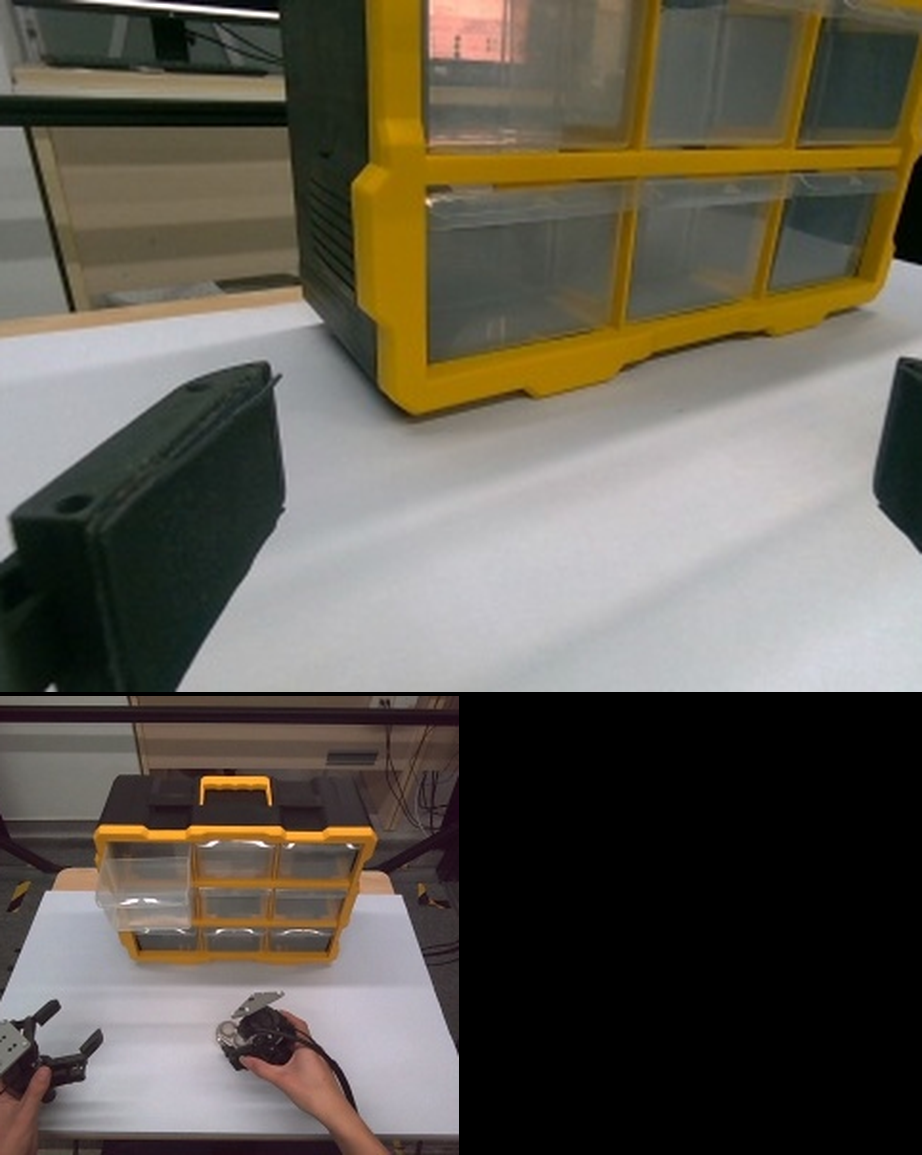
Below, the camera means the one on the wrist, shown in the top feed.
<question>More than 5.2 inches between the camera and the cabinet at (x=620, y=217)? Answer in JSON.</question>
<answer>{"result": true}</answer>
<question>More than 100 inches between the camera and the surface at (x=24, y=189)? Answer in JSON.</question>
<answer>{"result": false}</answer>
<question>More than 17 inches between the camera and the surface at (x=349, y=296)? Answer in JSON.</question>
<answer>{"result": false}</answer>
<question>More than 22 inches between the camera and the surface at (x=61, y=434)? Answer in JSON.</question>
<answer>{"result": false}</answer>
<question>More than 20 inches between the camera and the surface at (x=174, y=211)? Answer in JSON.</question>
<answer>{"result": true}</answer>
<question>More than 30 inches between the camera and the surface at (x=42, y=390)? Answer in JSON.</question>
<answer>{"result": false}</answer>
